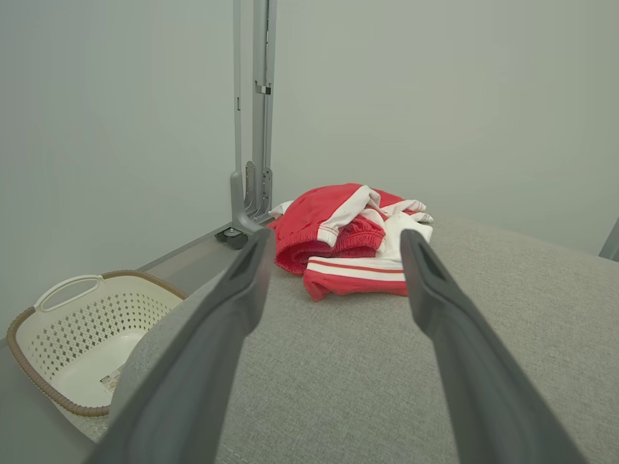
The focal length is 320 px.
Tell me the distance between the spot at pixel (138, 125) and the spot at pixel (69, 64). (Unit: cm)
16.2
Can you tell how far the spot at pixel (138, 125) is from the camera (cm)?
68.7
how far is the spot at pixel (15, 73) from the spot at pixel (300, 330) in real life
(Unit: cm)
59.6
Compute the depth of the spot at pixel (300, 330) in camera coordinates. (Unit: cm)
29.8
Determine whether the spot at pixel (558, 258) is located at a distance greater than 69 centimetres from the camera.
no
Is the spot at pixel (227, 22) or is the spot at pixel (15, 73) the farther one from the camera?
spot at pixel (227, 22)
